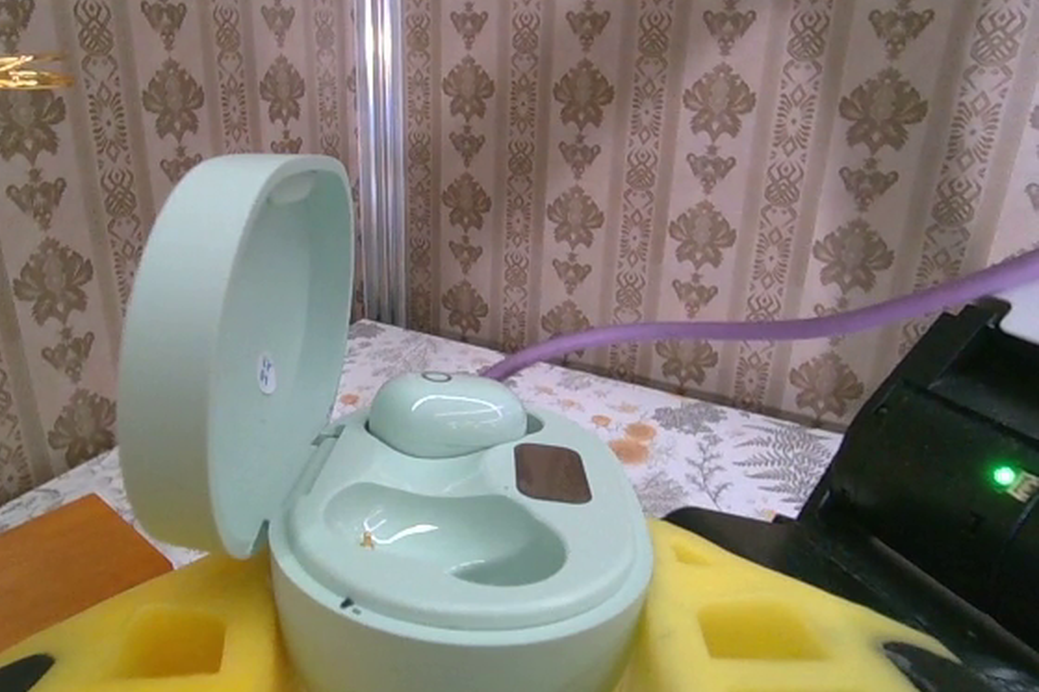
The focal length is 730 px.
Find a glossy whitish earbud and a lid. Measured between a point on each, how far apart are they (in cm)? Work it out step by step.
Glossy whitish earbud: at (431, 414), depth ~ 9.6 cm
Lid: at (232, 455), depth ~ 7.8 cm
Difference across the image ~ 2.1 cm
Depth difference = 9.6 - 7.8 = 1.8 cm
Total distance = sqrt(difference across the image**2 + depth difference**2) = sqrt(2.1**2 + 1.8**2) = 2.8 cm
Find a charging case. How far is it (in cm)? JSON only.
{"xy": [459, 594], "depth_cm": 6.8}
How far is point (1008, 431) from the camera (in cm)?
18.3
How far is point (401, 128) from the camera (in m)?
0.90
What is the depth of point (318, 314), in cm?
11.4
